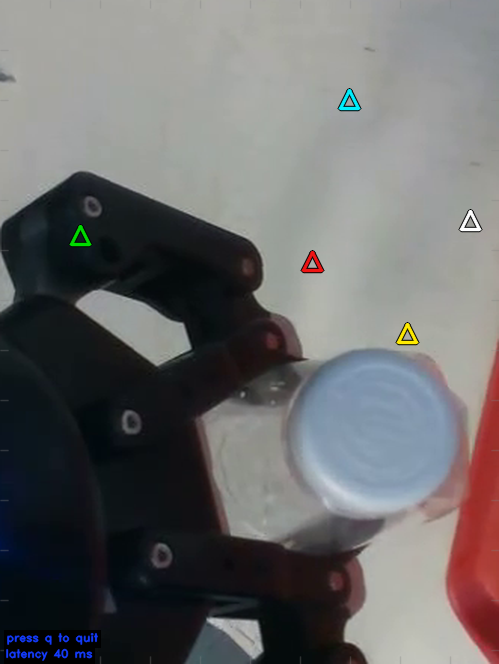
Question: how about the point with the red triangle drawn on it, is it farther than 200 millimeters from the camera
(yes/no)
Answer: yes

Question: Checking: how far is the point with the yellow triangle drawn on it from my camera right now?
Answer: roughly 462 millimeters

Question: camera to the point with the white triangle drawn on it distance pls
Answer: roughly 404 millimeters

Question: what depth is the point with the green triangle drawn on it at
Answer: roughly 158 millimeters

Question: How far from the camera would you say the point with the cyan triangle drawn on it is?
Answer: roughly 422 millimeters

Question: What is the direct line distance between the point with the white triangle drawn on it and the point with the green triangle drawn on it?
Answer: roughly 277 millimeters

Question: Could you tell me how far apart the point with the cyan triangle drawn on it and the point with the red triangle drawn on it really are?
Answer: roughly 95 millimeters

